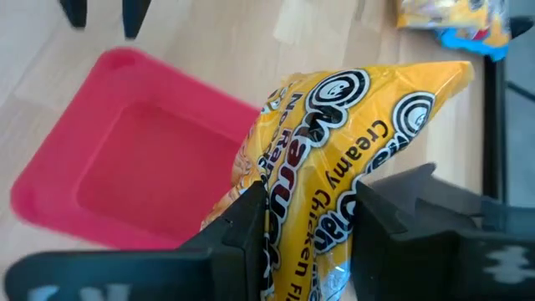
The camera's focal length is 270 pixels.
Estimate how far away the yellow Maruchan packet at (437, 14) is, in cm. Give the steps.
Real size ≈ 11.6 cm
Endpoints: (398, 14), (487, 14)
Size in pixels = 487 − 398 = 89 px
Distance from the camera = focal length × real size / size in pixels = 270 × 11.6 / 89 = 35.2 cm
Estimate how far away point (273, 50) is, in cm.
30.2
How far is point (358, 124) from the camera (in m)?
0.082
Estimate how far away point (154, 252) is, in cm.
3.6
